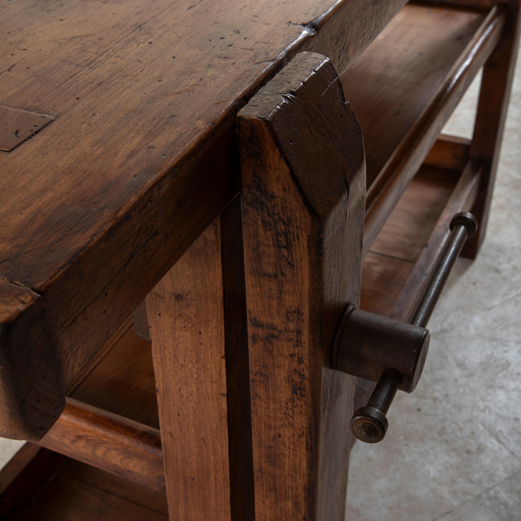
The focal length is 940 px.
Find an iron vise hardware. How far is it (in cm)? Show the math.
Location: (394, 342)
Edges: (351, 431), (466, 212)
Size in the image = √((466 − 351)² + (431 − 212)²) = 247 px
Real size ≈ 24.0 cm
Distance = focal length × real size / size in the image = 940 × 24.0 / 247 = 91.3 cm
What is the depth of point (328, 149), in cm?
84.2
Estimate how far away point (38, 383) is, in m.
0.70
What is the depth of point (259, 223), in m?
0.83
